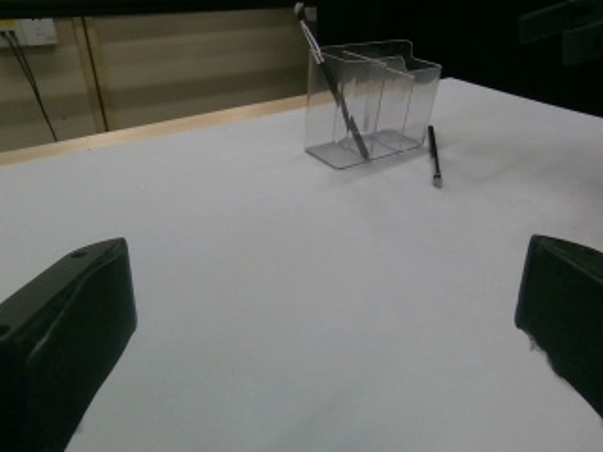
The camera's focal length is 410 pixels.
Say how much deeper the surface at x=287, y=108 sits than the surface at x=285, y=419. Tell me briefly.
Roughly 0.420m farther from the camera.
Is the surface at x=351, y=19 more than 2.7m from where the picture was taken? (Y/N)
N
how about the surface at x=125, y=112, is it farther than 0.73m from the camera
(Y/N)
Y
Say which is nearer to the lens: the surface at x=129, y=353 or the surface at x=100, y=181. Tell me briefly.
That's the surface at x=129, y=353.
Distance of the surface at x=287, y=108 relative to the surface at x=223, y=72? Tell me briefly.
My estimate is 1.133m.
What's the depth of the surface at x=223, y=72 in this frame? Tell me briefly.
1.607m from the camera.
